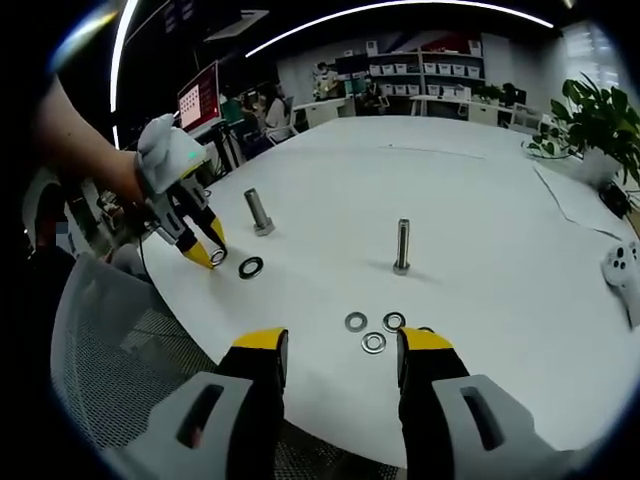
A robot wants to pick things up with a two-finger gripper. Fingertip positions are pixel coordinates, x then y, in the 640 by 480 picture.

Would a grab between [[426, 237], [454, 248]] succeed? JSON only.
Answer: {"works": false, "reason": "misses"}

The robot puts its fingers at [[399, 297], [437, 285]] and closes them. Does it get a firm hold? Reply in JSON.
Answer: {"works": false, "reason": "misses"}

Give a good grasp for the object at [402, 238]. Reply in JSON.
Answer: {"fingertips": [[385, 245], [419, 249]]}

